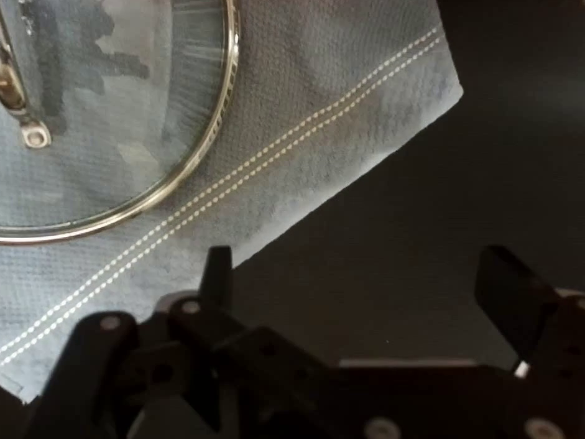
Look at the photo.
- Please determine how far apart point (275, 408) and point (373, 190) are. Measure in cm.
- ~29.9 centimetres
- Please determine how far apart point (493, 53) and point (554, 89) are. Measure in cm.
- ~7.6 centimetres
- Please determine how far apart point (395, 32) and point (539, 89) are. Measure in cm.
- ~15.0 centimetres
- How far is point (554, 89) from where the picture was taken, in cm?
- ~39.6 centimetres
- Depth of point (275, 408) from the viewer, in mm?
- ~82 millimetres
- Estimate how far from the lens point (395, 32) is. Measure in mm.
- ~325 millimetres
